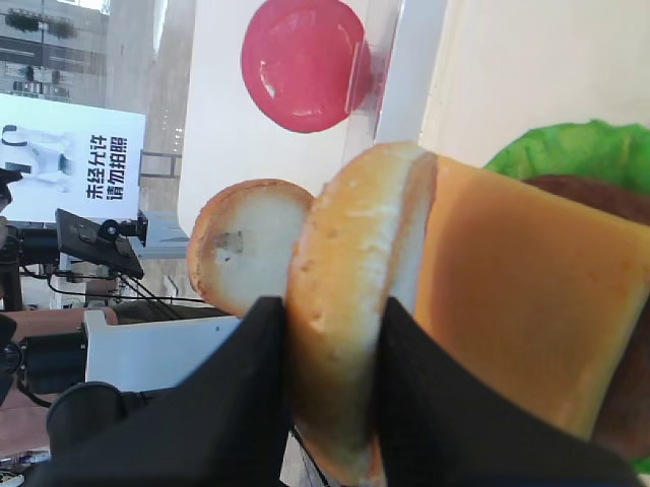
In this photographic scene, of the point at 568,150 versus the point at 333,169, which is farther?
the point at 333,169

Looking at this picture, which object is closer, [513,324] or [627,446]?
[627,446]

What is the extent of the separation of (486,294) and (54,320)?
0.947 m

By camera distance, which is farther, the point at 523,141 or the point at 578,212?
the point at 523,141

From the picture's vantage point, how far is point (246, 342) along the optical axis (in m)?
0.094

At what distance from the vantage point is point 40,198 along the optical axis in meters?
2.508

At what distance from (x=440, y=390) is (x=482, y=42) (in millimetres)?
211

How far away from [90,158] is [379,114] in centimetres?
259.2

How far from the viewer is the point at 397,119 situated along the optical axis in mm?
274

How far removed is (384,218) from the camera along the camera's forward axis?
106 mm

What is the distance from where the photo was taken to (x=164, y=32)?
13.315 ft

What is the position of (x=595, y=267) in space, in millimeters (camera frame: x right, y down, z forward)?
(76, 11, 141)

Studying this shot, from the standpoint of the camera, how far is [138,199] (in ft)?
8.846

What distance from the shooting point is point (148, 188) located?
2965 millimetres

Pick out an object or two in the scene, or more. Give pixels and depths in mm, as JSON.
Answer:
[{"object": "white poster", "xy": [70, 151], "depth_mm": 2489}]

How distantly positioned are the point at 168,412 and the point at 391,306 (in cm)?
5.5

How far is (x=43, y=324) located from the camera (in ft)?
2.988

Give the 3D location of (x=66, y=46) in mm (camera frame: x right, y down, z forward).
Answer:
(-2706, -1882, 5174)
